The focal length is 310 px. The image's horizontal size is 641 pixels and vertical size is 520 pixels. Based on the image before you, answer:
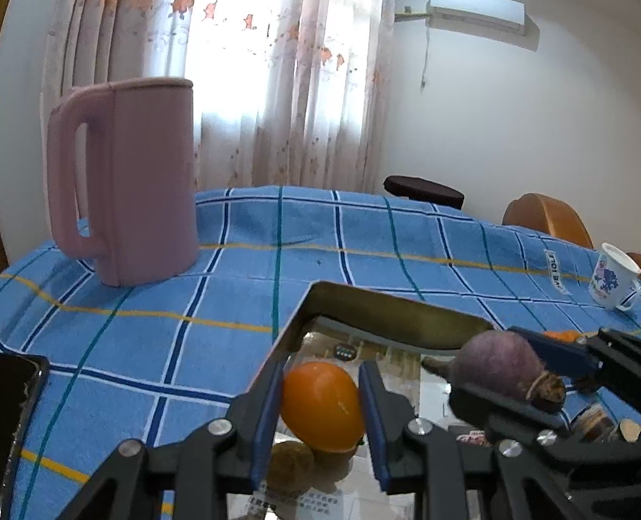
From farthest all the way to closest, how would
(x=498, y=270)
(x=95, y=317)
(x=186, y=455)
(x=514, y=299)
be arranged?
(x=498, y=270)
(x=514, y=299)
(x=95, y=317)
(x=186, y=455)

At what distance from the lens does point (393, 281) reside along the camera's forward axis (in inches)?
13.53

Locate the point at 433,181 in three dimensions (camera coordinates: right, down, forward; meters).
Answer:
(0.966, -0.699, 2.441)

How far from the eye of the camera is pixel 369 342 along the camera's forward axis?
0.239 metres

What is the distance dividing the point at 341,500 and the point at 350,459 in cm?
2.7

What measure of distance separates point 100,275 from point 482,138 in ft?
8.699

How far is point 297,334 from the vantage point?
0.727 feet

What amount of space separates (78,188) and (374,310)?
82.2 centimetres

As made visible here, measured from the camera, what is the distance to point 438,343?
9.10 inches

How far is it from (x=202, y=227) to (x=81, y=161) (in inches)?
21.71

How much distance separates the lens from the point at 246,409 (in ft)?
0.269

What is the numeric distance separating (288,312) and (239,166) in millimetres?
1095

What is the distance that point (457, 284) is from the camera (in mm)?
358

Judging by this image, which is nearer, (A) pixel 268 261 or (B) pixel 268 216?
(A) pixel 268 261

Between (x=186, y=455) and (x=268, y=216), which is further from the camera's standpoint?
(x=268, y=216)

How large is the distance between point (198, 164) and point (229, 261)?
2.921 feet

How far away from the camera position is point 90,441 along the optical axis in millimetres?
118

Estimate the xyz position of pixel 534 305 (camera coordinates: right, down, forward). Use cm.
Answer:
(29.1, 5.4, 33.4)

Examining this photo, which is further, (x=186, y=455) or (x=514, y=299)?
(x=514, y=299)

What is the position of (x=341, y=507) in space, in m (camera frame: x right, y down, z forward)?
(0.011, 0.124, 0.116)

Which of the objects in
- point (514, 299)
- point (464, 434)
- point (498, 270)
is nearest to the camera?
point (464, 434)

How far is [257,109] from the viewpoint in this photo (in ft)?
3.986

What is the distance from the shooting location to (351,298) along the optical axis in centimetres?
23.7
